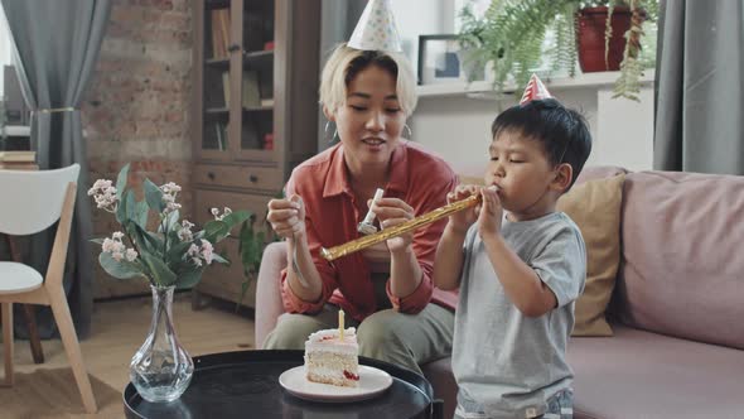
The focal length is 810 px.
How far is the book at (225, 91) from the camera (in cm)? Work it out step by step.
Opposite edges: (225, 71), (228, 108)
Actual size ≈ 17.3 cm
Apparent size = √((228 - 225)² + (108 - 71)²) = 37 px
Depth = focal length × actual size / apparent size = 810 × 17.3 / 37 = 378.7 cm
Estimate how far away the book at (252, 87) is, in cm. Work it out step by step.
Opposite edges: (249, 71), (251, 109)
Actual size ≈ 16.8 cm
Apparent size = √((251 - 249)² + (109 - 71)²) = 38 px
Depth = focal length × actual size / apparent size = 810 × 16.8 / 38 = 358.1 cm
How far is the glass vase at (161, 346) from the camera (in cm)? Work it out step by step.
Opposite edges: (174, 287), (143, 399)
Actual size ≈ 17.0 cm
Apparent size = √((174 - 143)² + (399 - 287)²) = 116 px
Depth = focal length × actual size / apparent size = 810 × 17.0 / 116 = 118.7 cm
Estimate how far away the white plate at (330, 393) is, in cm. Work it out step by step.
Opposite edges: (278, 382), (393, 381)
Actual size ≈ 17.5 cm
Apparent size = √((393 - 278)² + (382 - 381)²) = 115 px
Depth = focal length × actual size / apparent size = 810 × 17.5 / 115 = 123.3 cm
